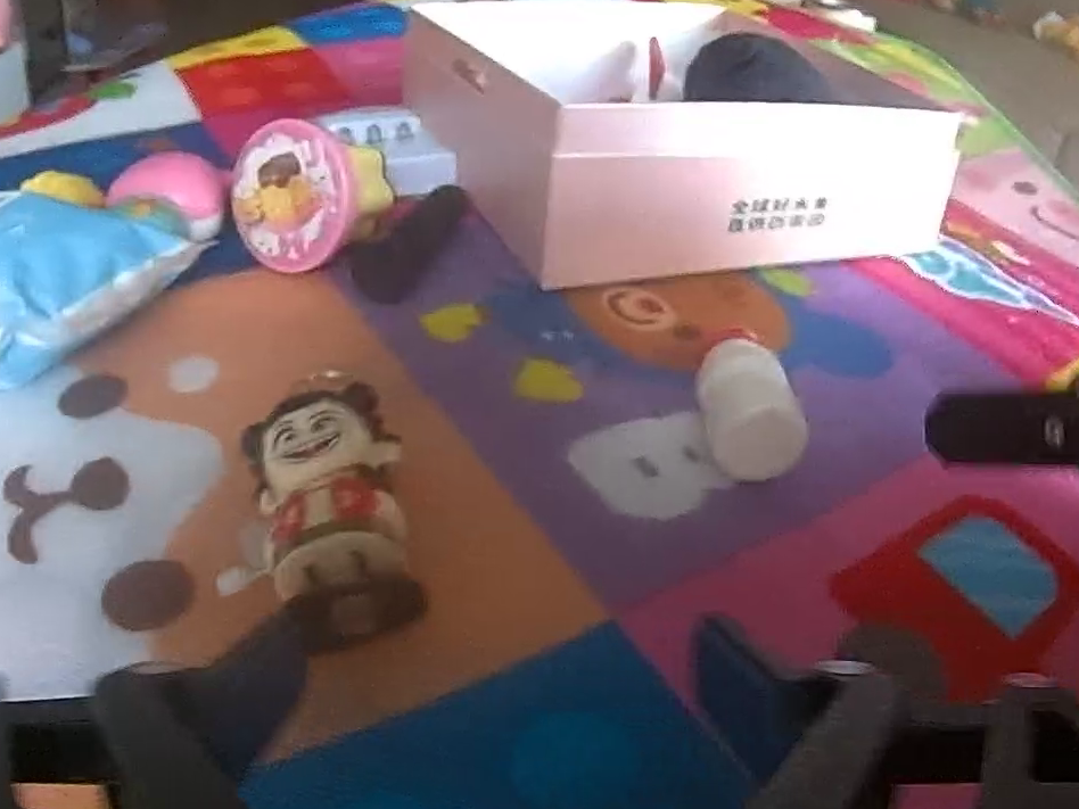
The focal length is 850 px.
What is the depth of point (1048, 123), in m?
1.114
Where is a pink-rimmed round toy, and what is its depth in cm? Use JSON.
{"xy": [306, 190], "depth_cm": 28.7}
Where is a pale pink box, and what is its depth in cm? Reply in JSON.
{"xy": [603, 190], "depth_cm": 28.1}
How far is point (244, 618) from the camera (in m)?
0.181
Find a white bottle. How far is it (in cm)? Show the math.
Pixel: (755, 421)
Edges: (703, 420), (796, 396)
Size in the image = sqrt((796 - 703)**2 + (420 - 396)**2) = 96 px
True size ~ 2.6 cm
Distance = focal length * true size / size in the image = 850 * 2.6 / 96 = 23.0 cm
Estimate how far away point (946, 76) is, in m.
0.632
